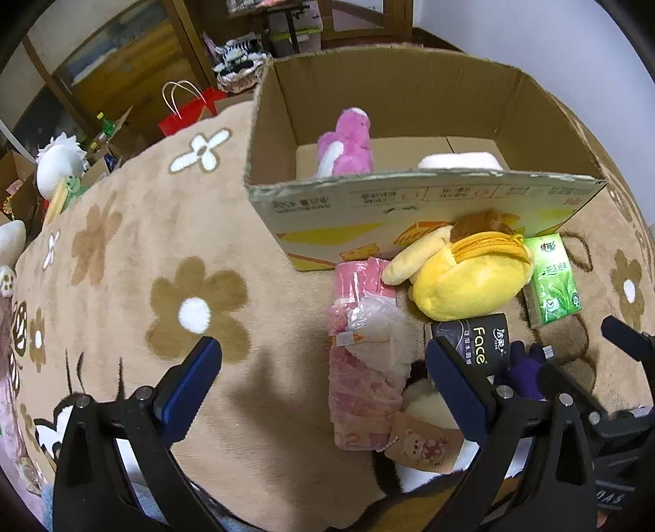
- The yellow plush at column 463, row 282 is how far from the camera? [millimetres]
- 126 mm
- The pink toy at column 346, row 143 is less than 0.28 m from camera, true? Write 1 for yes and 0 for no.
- 1
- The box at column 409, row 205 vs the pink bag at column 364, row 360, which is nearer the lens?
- the box
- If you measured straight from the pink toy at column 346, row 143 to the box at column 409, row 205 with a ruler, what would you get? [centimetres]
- 8.4 cm
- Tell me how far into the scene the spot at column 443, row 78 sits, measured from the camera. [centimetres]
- 16.0 cm
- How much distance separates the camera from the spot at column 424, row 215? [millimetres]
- 126 mm
